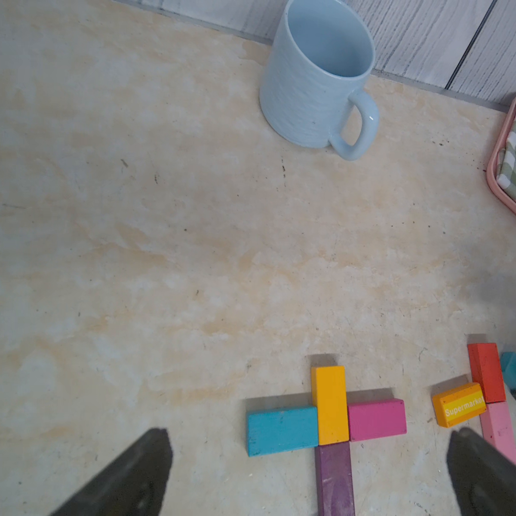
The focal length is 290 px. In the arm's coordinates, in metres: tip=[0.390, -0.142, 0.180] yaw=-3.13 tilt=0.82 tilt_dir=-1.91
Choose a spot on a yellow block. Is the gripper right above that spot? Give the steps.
Yellow block: pixel (327, 377)
Going straight down, the gripper lands at: (232, 390)
Offset right in the image ≈ 0.081 m
Offset up in the image ≈ 0.010 m
Image right, in the arm's axes = (cos(yaw), sin(yaw)) = (cos(-3.13), sin(-3.13)) = (-1.000, -0.012)
Image up, in the arm's axes = (-sin(yaw), cos(yaw)) = (0.012, -1.000)
Move = offset right × image right + offset up × image up = 0.081 × (-1.000, -0.012) + 0.010 × (0.012, -1.000) = (-0.081, -0.011) m
Goal = tip + move = (0.390, -0.142) + (-0.081, -0.011) = (0.309, -0.153) m
Length of the move = √((-0.081)² + (-0.011)²) = 0.082 m
Lined up (within 0.02 m)? 0.082 ≥ 0.02, so no
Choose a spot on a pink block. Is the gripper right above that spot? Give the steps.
Pink block: pixel (375, 418)
Going straight down, the gripper lands at: (232, 390)
Offset right in the image ≈ 0.129 m
Offset up in the image ≈ -0.024 m
Image right, in the arm's axes = (cos(yaw), sin(yaw)) = (cos(-3.13), sin(-3.13)) = (-1.000, -0.012)
Image up, in the arm's axes = (-sin(yaw), cos(yaw)) = (0.012, -1.000)
Move = offset right × image right + offset up × image up = 0.129 × (-1.000, -0.012) + (-0.024) × (0.012, -1.000) = (-0.129, 0.022) m
Goal = tip + move = (0.390, -0.142) + (-0.129, 0.022) = (0.261, -0.120) m
Length of the move = √((-0.129)² + 0.022²) = 0.131 m
Lined up (within 0.02 m)? 0.131 ≥ 0.02, so no
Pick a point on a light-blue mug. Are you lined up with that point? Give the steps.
Light-blue mug: pixel (324, 41)
Going straight down, the gripper lands at: (232, 390)
Offset right in the image ≈ 0.066 m
Offset up in the image ≈ 0.319 m
Image right, in the arm's axes = (cos(yaw), sin(yaw)) = (cos(-3.13), sin(-3.13)) = (-1.000, -0.012)
Image up, in the arm's axes = (-sin(yaw), cos(yaw)) = (0.012, -1.000)
Move = offset right × image right + offset up × image up = 0.066 × (-1.000, -0.012) + 0.319 × (0.012, -1.000) = (-0.062, -0.320) m
Goal = tip + move = (0.390, -0.142) + (-0.062, -0.320) = (0.328, -0.462) m
Length of the move = √((-0.062)² + (-0.320)²) = 0.326 m
Lined up (within 0.02 m)? 0.326 ≥ 0.02, so no
